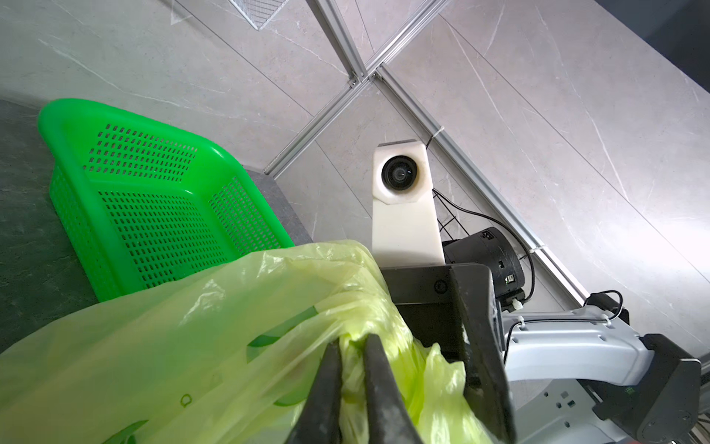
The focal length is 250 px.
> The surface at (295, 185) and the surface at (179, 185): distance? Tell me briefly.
Best guess: 434 millimetres.
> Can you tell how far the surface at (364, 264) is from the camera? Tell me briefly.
Depth: 125 millimetres.
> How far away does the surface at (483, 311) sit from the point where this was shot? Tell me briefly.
97 millimetres, roughly.
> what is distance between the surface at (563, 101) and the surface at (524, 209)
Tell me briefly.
271 millimetres
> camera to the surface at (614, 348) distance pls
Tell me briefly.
Looks like 250 millimetres.
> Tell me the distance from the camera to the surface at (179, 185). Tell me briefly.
That's 441 millimetres.
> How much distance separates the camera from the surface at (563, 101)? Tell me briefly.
628 millimetres or so.
